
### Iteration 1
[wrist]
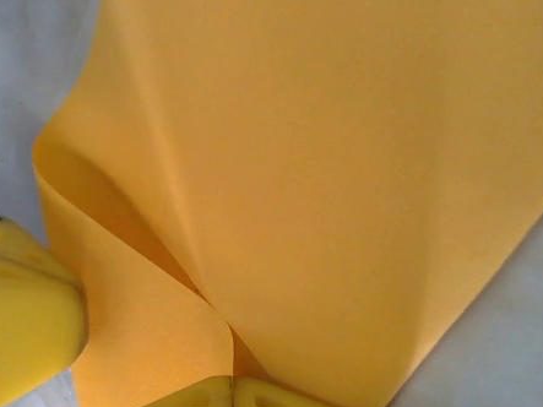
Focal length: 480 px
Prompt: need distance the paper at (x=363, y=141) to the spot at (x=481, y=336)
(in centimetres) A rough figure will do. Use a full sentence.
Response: Going straight from the paper at (x=363, y=141) to the spot at (x=481, y=336) covers 3 cm.


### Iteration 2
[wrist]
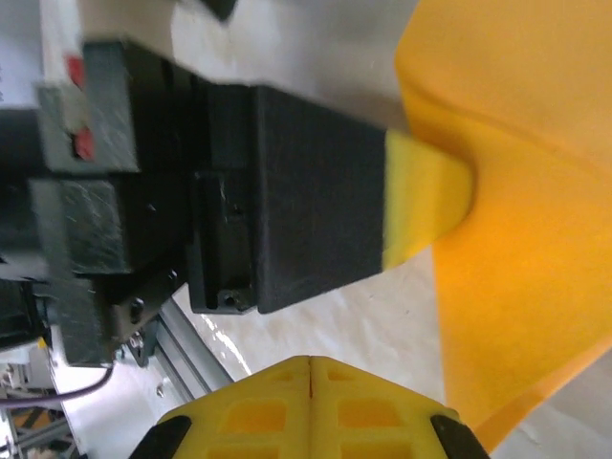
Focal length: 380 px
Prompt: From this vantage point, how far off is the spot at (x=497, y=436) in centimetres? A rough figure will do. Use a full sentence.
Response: In camera coordinates, the spot at (x=497, y=436) has a depth of 12 cm.

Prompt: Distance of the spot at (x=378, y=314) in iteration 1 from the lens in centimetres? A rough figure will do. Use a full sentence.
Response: Measured from the camera, the spot at (x=378, y=314) in iteration 1 is 7 cm away.


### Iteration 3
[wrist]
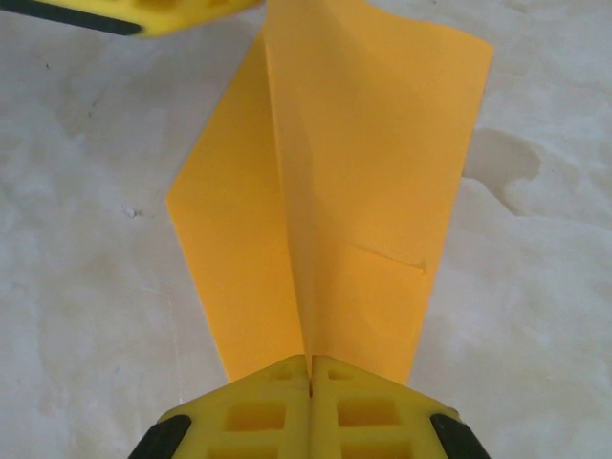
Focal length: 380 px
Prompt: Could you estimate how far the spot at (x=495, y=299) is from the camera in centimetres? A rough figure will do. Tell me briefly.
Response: The depth at the spot at (x=495, y=299) is 11 cm.

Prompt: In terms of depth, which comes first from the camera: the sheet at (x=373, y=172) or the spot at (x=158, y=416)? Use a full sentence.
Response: Between the sheet at (x=373, y=172) and the spot at (x=158, y=416), the lens is nearest to the spot at (x=158, y=416).

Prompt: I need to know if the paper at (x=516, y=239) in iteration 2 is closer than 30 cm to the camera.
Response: yep

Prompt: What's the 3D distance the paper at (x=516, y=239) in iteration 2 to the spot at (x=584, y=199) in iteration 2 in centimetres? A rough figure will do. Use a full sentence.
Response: A straight line from the paper at (x=516, y=239) in iteration 2 to the spot at (x=584, y=199) in iteration 2 would be 2 cm long.


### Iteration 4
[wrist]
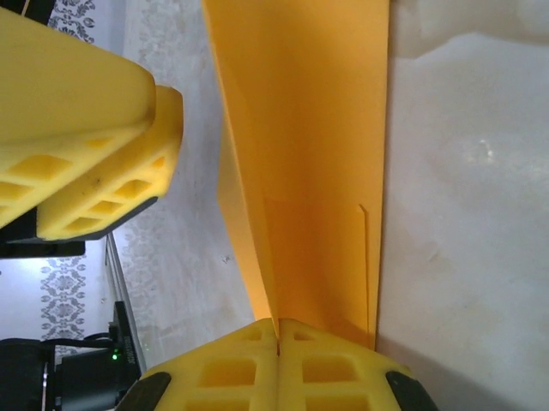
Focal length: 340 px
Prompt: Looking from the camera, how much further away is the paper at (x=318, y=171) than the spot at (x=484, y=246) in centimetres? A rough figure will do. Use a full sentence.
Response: Relative to the spot at (x=484, y=246), the paper at (x=318, y=171) is further back by 4 cm.

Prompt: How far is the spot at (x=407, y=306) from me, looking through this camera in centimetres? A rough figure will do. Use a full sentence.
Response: In this image, the depth of the spot at (x=407, y=306) is roughly 7 cm.


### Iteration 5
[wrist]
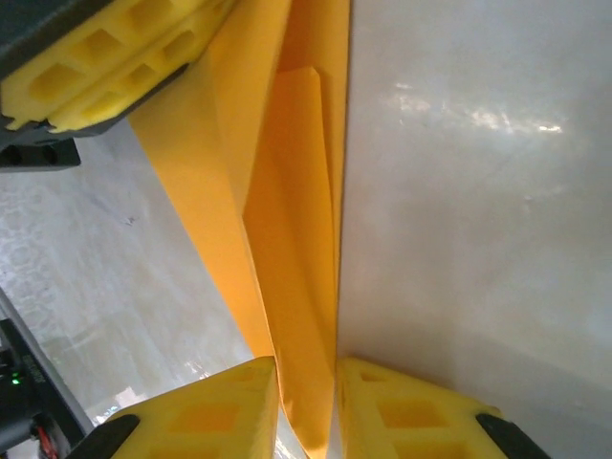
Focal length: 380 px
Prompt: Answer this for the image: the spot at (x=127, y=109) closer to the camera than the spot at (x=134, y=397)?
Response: yep

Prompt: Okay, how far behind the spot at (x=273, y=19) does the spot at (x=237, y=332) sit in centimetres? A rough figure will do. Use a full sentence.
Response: The spot at (x=237, y=332) is farther from the camera than the spot at (x=273, y=19) by 4 cm.


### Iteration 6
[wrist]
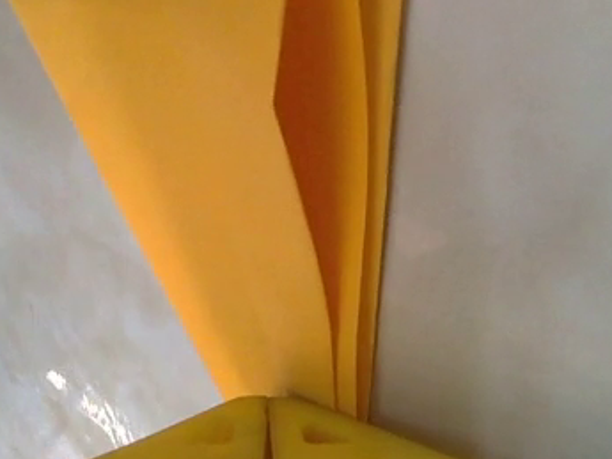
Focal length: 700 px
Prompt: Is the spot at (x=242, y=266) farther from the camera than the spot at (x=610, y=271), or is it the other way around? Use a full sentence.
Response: Between the spot at (x=610, y=271) and the spot at (x=242, y=266), the one that lies farther from the camera is the spot at (x=242, y=266).

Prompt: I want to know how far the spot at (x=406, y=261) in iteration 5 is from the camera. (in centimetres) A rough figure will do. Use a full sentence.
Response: The depth of the spot at (x=406, y=261) in iteration 5 is 8 cm.

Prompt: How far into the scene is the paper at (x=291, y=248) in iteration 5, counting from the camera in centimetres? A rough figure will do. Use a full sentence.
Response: The distance between the lens and the paper at (x=291, y=248) in iteration 5 is 9 cm.

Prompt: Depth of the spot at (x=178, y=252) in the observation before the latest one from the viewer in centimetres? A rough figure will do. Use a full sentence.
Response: Seen from the camera, the spot at (x=178, y=252) in the observation before the latest one lies at a depth of 13 cm.

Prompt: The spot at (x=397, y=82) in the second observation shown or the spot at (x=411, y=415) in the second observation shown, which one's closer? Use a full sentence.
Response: Of the spot at (x=411, y=415) in the second observation shown and the spot at (x=397, y=82) in the second observation shown, the camera is closer to the spot at (x=411, y=415) in the second observation shown.

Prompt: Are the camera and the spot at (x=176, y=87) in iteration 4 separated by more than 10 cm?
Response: yep

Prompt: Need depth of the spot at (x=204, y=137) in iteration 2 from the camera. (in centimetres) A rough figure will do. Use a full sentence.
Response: The z-distance from the camera to the spot at (x=204, y=137) in iteration 2 is 10 cm.

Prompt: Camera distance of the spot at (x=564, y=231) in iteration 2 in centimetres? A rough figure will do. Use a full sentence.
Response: The z-distance from the camera to the spot at (x=564, y=231) in iteration 2 is 10 cm.

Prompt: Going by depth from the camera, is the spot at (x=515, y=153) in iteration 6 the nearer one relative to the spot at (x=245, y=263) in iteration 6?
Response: yep

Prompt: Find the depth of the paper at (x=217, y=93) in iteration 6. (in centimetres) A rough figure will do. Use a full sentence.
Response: The range from the camera to the paper at (x=217, y=93) in iteration 6 is 8 cm.

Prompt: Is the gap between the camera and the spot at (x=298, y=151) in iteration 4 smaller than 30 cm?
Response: yep

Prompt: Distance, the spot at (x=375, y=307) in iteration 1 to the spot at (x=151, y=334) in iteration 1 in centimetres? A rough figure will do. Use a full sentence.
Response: The vector from the spot at (x=375, y=307) in iteration 1 to the spot at (x=151, y=334) in iteration 1 has a length of 5 cm.

